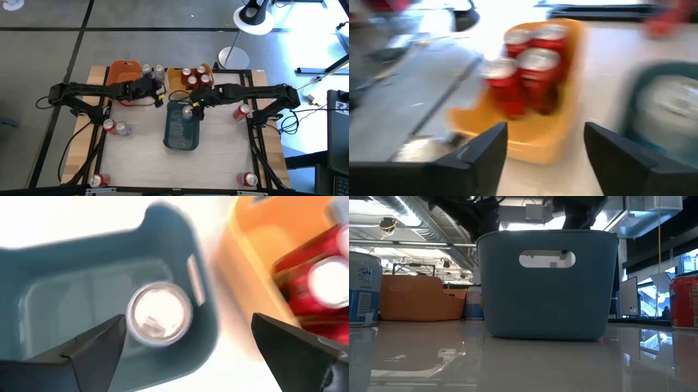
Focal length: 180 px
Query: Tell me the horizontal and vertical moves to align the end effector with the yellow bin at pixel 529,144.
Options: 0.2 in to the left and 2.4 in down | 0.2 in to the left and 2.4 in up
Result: 0.2 in to the left and 2.4 in down
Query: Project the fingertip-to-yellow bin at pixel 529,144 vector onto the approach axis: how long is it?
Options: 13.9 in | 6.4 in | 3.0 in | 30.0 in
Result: 3.0 in
